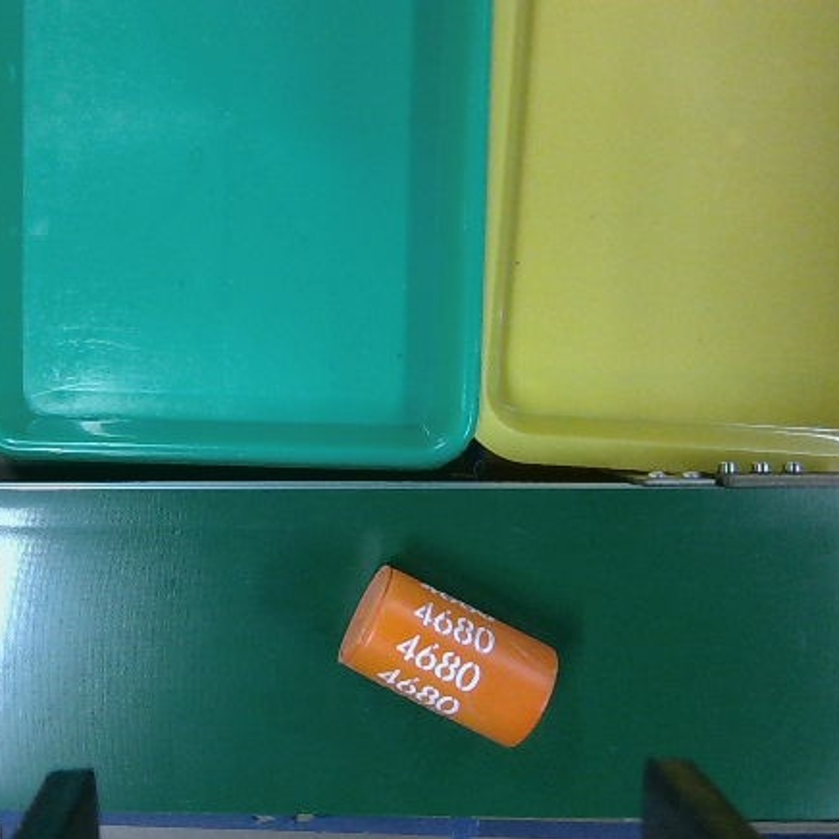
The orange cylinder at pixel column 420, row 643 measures 4.6cm across.
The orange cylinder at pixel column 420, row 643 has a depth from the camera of 36.8cm.
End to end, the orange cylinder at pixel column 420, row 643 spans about 8.6cm.
